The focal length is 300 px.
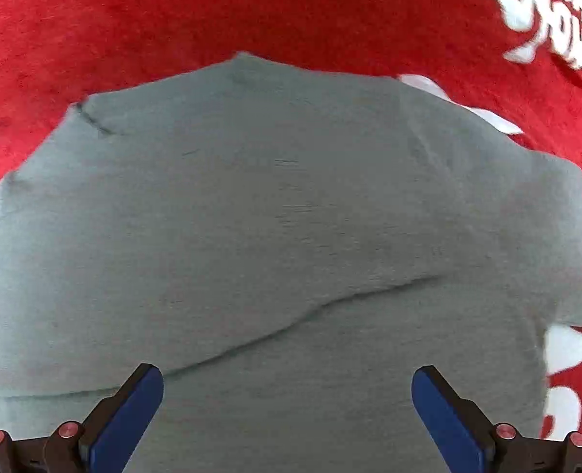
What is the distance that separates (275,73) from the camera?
19.2cm

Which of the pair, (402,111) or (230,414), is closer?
(230,414)

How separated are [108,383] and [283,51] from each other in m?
0.243

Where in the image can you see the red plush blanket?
[88, 13]

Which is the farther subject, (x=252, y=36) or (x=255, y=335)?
(x=252, y=36)

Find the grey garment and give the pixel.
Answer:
[244,250]

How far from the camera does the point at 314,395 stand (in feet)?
0.401

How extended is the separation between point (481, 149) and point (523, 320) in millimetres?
122

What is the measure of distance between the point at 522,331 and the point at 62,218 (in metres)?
0.301

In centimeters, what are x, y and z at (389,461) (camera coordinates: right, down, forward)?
(4.9, 10.6, 10.9)

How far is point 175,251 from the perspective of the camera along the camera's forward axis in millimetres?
148

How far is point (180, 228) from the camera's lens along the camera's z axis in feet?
0.503

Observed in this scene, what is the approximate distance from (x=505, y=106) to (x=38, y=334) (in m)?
0.407

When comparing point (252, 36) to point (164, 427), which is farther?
point (252, 36)

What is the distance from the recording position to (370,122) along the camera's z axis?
0.602 feet

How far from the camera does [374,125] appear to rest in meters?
0.183

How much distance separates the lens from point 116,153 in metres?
0.177

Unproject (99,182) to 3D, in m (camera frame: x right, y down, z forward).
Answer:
(-0.125, -0.040, 0.167)

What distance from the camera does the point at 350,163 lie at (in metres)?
0.170
